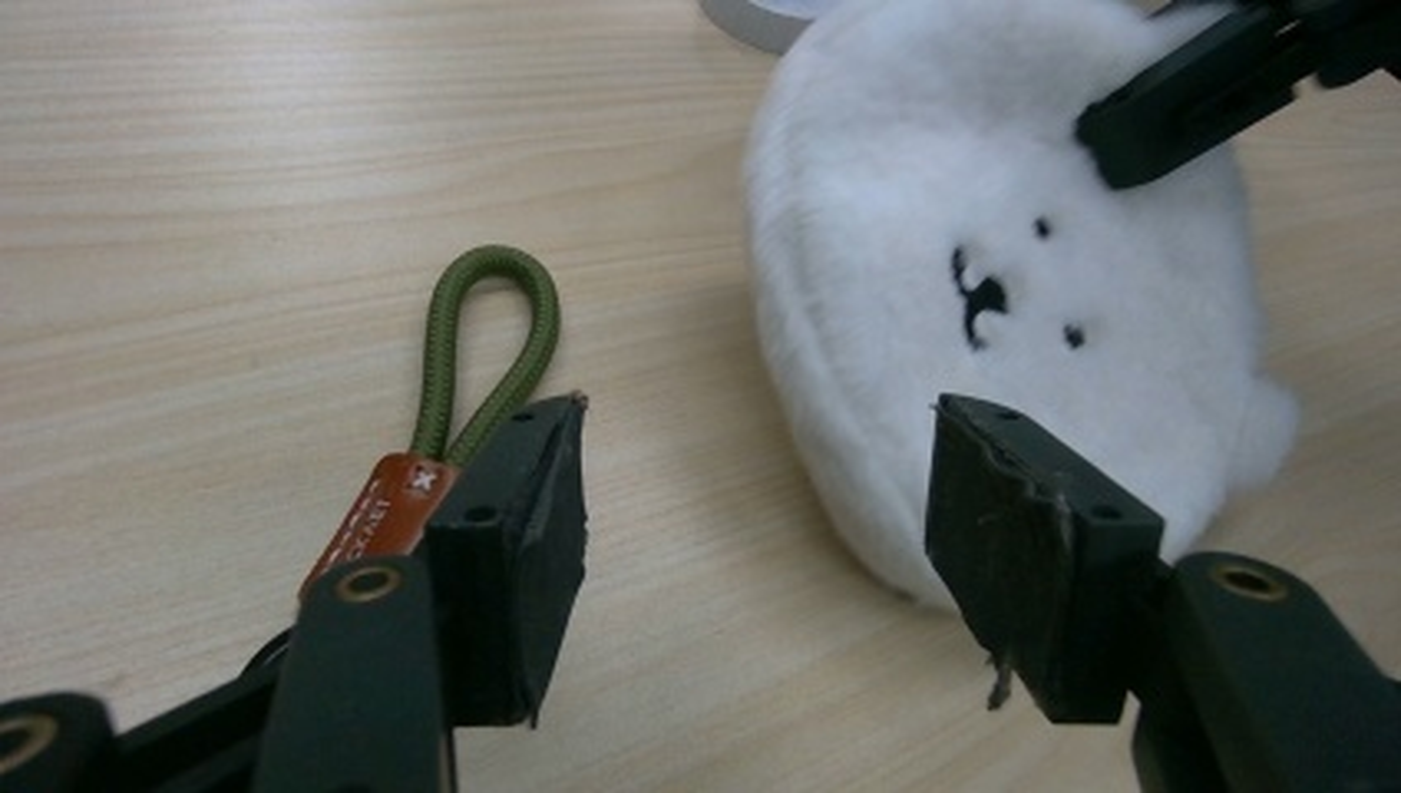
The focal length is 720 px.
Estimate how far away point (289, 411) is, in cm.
15.0
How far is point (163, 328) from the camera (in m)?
0.153
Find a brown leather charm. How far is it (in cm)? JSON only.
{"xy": [404, 487], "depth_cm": 13.7}
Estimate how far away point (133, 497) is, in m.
0.133
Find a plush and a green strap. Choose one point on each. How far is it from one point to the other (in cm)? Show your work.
Plush: at (966, 272), depth ≈ 16.1 cm
Green strap: at (487, 262), depth ≈ 17.8 cm
Difference across the image ≈ 11.3 cm
Depth difference = 17.8 − 16.1 = 1.7 cm
Distance = √(difference across the image² + depth difference²) = √(11.3² + 1.7²) = 11.4 cm
